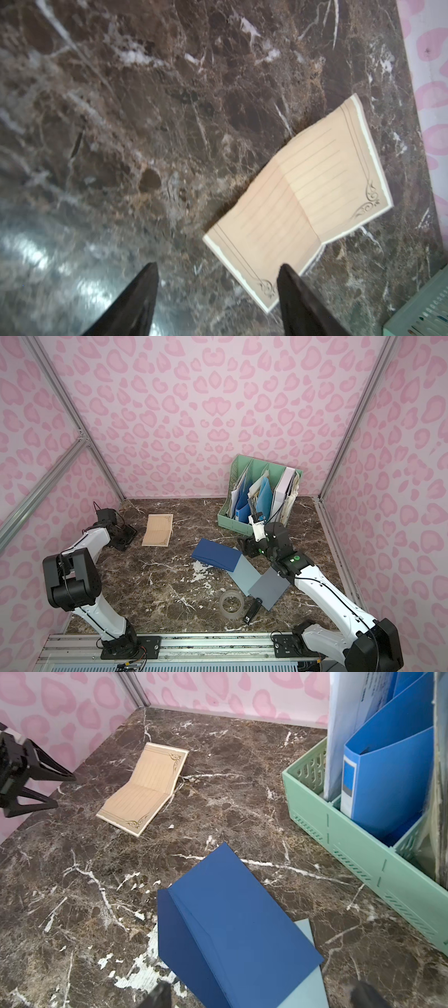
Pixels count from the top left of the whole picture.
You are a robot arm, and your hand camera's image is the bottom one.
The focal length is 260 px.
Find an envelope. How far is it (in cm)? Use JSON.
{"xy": [237, 937], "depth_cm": 33.0}
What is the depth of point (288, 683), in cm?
50.9
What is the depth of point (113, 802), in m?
0.525
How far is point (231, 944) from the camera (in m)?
0.327
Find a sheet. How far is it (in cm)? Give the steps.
Position in the image: (145, 788)
Endpoints: (118, 827), (175, 747)
Span in the image = √((175 - 118)² + (827 - 747)²) = 98 px
Actual span ≈ 18.6 cm
Depth = focal length × actual span / span in the image = 260 × 18.6 / 98 = 49.3 cm
